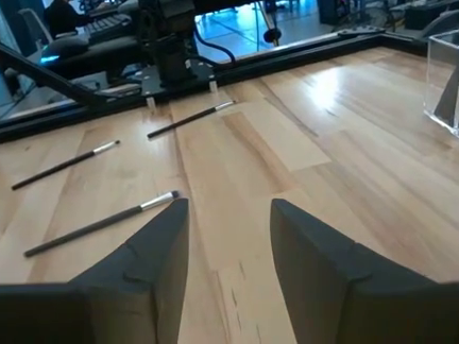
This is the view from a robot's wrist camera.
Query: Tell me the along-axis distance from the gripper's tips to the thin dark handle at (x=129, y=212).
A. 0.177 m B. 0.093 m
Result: A. 0.177 m
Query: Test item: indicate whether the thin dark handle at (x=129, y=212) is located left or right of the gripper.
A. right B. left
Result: B. left
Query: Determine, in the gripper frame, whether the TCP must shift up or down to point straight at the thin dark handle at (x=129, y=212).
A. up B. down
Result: B. down
